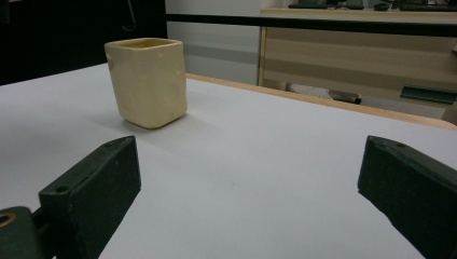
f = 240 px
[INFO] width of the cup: 98 mm
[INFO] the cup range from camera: 278 mm
